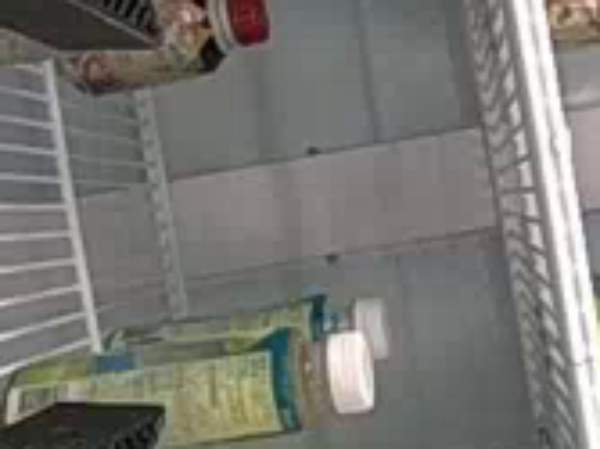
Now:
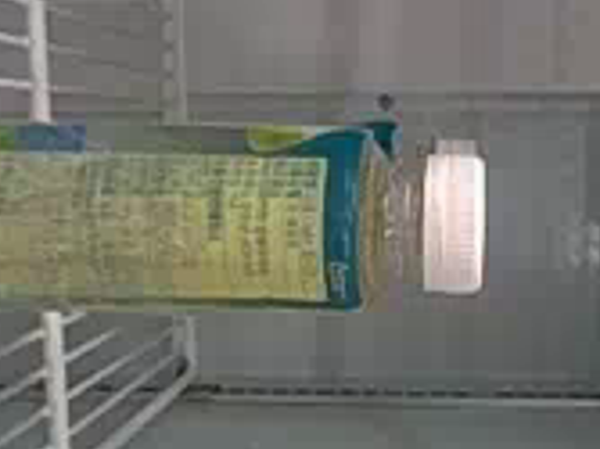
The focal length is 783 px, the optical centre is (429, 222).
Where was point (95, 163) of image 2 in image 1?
[142, 375]
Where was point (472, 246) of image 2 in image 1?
[359, 384]
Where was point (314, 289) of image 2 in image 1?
[275, 424]
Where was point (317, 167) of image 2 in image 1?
[265, 357]
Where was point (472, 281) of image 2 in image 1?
[364, 403]
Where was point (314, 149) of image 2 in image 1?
[263, 346]
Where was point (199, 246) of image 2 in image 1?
[206, 412]
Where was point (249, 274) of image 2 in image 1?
[237, 423]
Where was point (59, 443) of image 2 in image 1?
out of view
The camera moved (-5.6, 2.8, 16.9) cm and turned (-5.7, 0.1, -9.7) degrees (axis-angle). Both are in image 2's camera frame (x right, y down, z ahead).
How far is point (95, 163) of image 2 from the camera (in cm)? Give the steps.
Match in image 1: (142, 375)
Lens distortion: small
Corrected for the turn = (142, 375) rotated by (5.7, -0.1, 9.7) degrees = (129, 246)
Disparity in y = 246 − 163 = 83 px
Pixels from centre = 246 − 222 = 24 px
Depth = (focal length × move down − pixels from centre × move ahead) ÷ disparity = (783 × 2.8 − 24 × 16.9) ÷ 83 = (2192.4 − 405.6) ÷ 83 = 1786.8 ÷ 83 = 21.5 cm
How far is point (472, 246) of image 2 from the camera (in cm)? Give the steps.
Match in image 1: (359, 384)
Lens distortion: small
Corrected for the turn = (359, 384) rotated by (5.7, -0.1, 9.7) degrees = (339, 291)
Disparity in x = 339 − 472 = -133 px
Pixels from centre = 339 − 429 = -90 px
Depth = (focal length × move right − pixels from centre × move ahead) ÷ disparity = (783 × (-5.6) − (-90) × 16.9) ÷ (-133) = (-4384.8 − (-1521)) ÷ (-133) = -2863.8 ÷ (-133) = 21.5 cm
